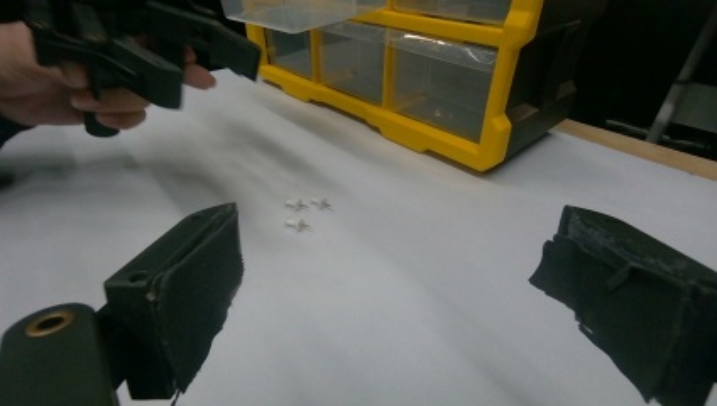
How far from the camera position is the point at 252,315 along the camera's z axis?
0.684ft

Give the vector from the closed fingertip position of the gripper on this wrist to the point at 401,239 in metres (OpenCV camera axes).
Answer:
(0.022, 0.020, 0.147)

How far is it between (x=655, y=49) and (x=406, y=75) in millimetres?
1518

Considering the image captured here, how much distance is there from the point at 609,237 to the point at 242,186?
0.948ft

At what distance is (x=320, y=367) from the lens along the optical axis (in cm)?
18.2

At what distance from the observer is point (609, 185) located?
0.31m

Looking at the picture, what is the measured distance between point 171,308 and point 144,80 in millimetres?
170

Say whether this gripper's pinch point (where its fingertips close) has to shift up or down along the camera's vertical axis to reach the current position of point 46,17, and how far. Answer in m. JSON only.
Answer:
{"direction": "up", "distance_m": 0.104}

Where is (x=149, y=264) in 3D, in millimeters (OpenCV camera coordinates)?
(-40, 12, 70)

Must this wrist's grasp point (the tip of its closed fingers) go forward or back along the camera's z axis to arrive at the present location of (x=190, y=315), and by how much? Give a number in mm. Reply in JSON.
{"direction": "back", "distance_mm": 38}

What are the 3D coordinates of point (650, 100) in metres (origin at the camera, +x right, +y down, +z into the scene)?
(1.149, -0.399, 1.432)

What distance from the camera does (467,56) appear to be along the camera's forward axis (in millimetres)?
286

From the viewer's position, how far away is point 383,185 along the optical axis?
31.7 centimetres

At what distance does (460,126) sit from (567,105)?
0.442 feet

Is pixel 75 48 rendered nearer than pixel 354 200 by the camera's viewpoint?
Yes

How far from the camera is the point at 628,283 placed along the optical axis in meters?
0.07

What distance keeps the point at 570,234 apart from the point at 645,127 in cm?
184.4

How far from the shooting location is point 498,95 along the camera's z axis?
0.919ft

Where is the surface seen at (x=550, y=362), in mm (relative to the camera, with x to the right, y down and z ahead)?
(96, 80, 182)

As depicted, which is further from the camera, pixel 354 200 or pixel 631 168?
pixel 631 168

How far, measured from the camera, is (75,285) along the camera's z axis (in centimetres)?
23.2

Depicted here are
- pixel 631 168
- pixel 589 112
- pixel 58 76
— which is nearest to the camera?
pixel 58 76

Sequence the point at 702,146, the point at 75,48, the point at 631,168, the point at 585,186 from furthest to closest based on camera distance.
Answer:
1. the point at 702,146
2. the point at 631,168
3. the point at 585,186
4. the point at 75,48

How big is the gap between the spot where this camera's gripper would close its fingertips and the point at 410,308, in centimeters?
11.4

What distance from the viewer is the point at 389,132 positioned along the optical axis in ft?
1.25

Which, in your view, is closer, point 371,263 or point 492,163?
point 371,263

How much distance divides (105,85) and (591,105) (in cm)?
178.9
